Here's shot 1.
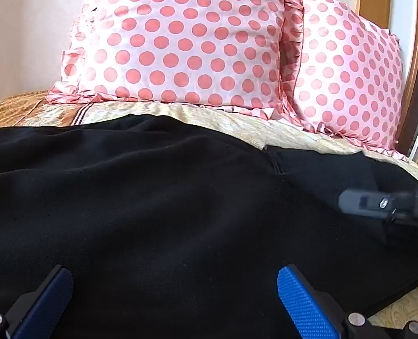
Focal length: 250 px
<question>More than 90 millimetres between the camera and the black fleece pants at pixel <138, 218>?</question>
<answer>yes</answer>
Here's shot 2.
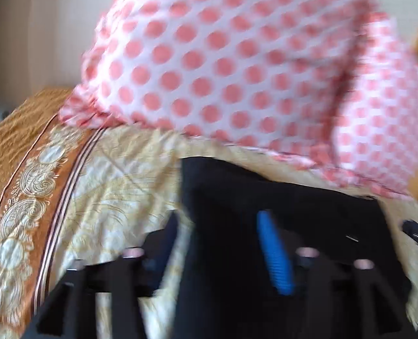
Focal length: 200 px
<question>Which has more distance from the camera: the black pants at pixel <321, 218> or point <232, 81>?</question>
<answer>Of the pair point <232, 81> and the black pants at pixel <321, 218>, the one farther out is point <232, 81>.</answer>
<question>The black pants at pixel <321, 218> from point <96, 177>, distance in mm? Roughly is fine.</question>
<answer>Going straight from the black pants at pixel <321, 218> to point <96, 177> covers 275 millimetres.</answer>
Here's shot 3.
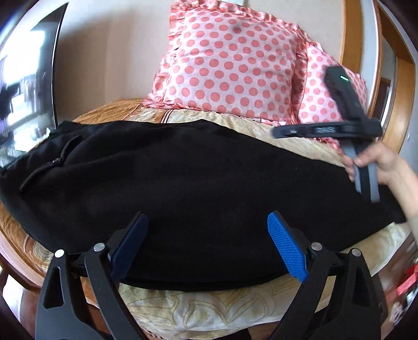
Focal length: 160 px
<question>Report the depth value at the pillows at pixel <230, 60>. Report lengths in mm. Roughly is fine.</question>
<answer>Along the camera's viewing axis, the pillows at pixel <230, 60> are 397 millimetres out.</answer>
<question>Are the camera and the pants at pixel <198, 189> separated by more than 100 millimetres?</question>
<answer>yes</answer>
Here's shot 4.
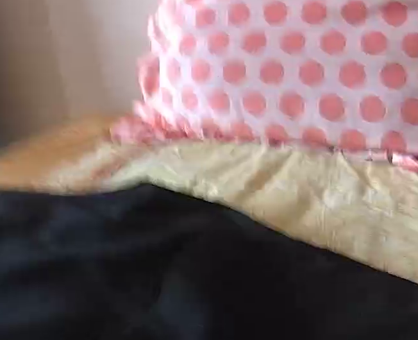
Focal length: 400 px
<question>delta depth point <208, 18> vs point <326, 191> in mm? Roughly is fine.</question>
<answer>The extra depth of point <208, 18> over point <326, 191> is 124 millimetres.</answer>
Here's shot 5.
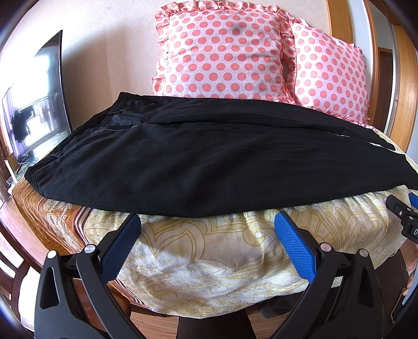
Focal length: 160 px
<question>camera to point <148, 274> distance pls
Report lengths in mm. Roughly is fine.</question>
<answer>The distance between the camera and point <148, 274> comes out to 102 millimetres.</answer>
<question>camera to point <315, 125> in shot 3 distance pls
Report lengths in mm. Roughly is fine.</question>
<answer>The estimated depth of point <315, 125> in shot 3 from the camera is 162 millimetres.</answer>
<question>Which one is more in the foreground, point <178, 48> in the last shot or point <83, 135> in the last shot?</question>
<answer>Of the two, point <178, 48> in the last shot and point <83, 135> in the last shot, the one nearest the camera is point <83, 135> in the last shot.</answer>
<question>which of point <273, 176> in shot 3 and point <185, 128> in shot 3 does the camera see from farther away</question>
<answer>Comparing how far point <273, 176> in shot 3 and point <185, 128> in shot 3 are from the camera, the farther is point <185, 128> in shot 3.</answer>
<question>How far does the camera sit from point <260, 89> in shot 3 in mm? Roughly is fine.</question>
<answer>Point <260, 89> in shot 3 is at a depth of 431 millimetres.</answer>
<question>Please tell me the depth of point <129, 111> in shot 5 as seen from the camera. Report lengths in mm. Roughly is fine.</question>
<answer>The range from the camera to point <129, 111> in shot 5 is 371 millimetres.</answer>
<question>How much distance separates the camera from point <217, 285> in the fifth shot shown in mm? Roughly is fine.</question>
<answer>In camera coordinates, point <217, 285> in the fifth shot shown has a depth of 103 millimetres.</answer>
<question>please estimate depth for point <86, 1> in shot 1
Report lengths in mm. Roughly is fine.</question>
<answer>The estimated depth of point <86, 1> in shot 1 from the camera is 429 millimetres.</answer>
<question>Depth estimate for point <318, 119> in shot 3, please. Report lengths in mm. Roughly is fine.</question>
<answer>The depth of point <318, 119> in shot 3 is 465 millimetres.</answer>
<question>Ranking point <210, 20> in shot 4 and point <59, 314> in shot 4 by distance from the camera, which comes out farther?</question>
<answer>From the camera's viewpoint, the farther of point <210, 20> in shot 4 and point <59, 314> in shot 4 is point <210, 20> in shot 4.</answer>
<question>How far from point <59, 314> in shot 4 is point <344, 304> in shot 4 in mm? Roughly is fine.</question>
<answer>The distance separating point <344, 304> in shot 4 and point <59, 314> in shot 4 is roughly 163 millimetres.</answer>
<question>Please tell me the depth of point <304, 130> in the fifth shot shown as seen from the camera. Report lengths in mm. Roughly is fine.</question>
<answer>The distance between the lens and point <304, 130> in the fifth shot shown is 270 millimetres.</answer>
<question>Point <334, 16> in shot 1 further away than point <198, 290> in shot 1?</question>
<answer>yes</answer>
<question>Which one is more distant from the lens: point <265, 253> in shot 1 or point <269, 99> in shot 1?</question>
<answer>Of point <265, 253> in shot 1 and point <269, 99> in shot 1, the one farther from the camera is point <269, 99> in shot 1.</answer>
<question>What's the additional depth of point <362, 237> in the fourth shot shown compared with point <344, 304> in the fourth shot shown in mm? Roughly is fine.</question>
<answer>Point <362, 237> in the fourth shot shown is more remote from the camera than point <344, 304> in the fourth shot shown by 76 millimetres.</answer>
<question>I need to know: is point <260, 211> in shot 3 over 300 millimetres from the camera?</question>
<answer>no</answer>
